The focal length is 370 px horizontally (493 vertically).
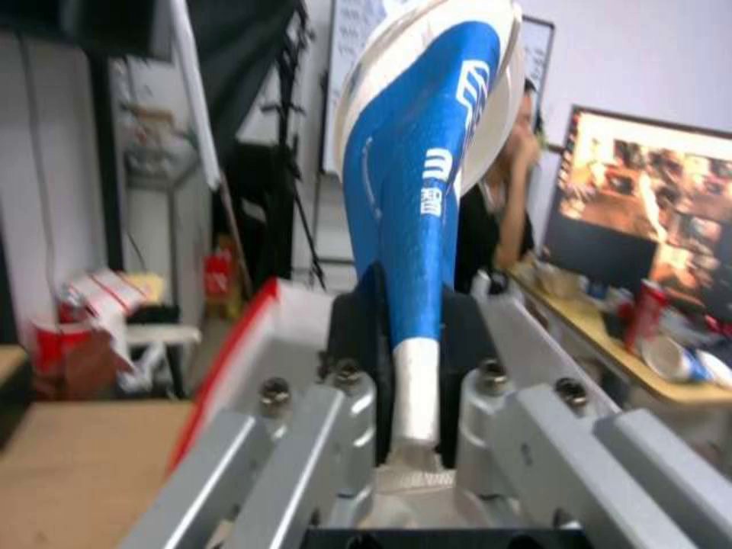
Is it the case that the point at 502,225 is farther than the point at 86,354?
Yes

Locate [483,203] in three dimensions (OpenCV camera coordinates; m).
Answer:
(0.479, -0.215, 1.528)

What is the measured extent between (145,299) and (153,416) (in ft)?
1.867

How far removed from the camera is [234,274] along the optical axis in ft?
8.174

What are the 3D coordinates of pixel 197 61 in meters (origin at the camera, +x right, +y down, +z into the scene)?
(-0.439, -0.409, 0.947)

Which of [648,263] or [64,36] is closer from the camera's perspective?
[64,36]

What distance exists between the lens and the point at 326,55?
88.71 inches

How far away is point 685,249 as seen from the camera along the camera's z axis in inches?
40.66

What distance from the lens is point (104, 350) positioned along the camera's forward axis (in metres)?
0.868

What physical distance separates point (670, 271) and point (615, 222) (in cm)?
17.6

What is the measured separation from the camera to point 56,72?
2.759 ft

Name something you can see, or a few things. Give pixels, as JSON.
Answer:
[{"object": "blue-white paper cup", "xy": [428, 152]}]

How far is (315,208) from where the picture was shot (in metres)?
2.531

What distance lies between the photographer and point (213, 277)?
94.80 inches

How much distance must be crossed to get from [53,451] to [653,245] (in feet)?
4.634

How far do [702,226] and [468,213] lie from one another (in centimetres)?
72.8

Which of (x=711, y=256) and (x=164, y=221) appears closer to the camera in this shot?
(x=711, y=256)

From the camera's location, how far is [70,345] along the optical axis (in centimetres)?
81.1
